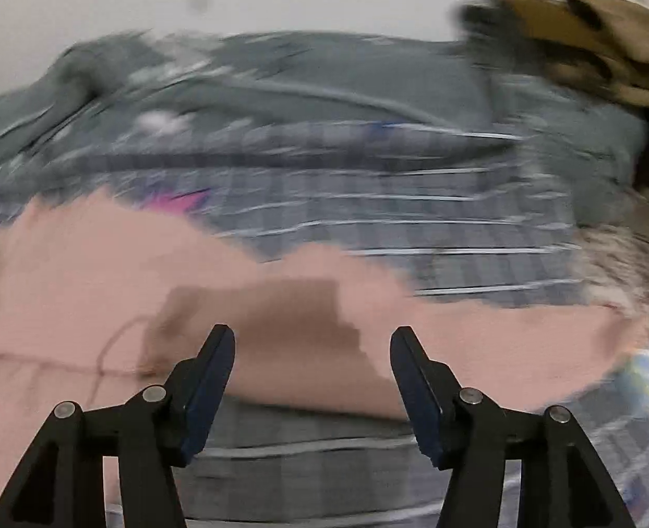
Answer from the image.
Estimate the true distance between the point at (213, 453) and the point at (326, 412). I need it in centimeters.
Somewhere around 6.1 centimetres.
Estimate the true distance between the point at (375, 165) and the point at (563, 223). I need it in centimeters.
Somewhere around 24.5 centimetres.
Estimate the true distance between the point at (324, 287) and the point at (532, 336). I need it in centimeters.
Somewhere around 16.1 centimetres.
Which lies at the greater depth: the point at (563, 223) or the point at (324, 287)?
My answer is the point at (563, 223).
